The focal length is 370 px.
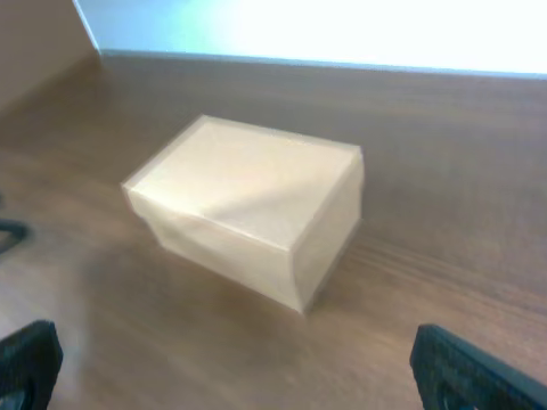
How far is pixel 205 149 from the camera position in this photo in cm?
38.4

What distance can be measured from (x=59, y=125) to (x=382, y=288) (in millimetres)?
679

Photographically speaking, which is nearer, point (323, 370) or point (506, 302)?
point (323, 370)

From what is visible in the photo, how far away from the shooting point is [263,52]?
0.770 meters

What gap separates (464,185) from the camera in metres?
0.436

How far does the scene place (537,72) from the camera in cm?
57.2

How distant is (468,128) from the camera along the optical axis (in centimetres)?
50.4

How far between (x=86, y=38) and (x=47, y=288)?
81.8 cm

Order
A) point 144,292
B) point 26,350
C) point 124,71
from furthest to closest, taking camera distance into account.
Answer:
point 124,71
point 144,292
point 26,350

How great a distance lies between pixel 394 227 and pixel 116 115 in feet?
1.821

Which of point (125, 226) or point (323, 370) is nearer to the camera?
point (323, 370)

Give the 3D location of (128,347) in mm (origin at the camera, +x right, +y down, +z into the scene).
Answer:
(-142, 139, 347)

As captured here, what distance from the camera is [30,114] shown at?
76.6 cm

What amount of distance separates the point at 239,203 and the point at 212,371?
0.151 m

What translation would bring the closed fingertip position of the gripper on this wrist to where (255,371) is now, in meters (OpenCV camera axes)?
(-0.006, 0.109, 0.223)

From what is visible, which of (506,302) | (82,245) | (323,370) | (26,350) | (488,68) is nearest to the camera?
(26,350)

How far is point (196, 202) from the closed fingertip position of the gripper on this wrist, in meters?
0.245

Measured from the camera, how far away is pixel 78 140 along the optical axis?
647 mm

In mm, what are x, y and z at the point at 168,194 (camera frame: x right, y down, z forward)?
(-101, -10, 344)

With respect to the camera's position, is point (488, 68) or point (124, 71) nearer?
point (488, 68)

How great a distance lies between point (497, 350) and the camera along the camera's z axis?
0.307 m

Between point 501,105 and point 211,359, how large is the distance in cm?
49.7

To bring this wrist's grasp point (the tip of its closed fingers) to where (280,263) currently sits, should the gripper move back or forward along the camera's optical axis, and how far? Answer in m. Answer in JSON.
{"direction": "forward", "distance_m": 0.204}

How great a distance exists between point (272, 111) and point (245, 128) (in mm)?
222

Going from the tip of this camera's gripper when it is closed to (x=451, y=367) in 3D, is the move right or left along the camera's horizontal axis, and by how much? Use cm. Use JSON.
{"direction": "right", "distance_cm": 4.8}

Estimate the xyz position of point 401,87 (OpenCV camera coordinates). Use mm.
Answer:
(199, -185, 599)

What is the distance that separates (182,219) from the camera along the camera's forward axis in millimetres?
342
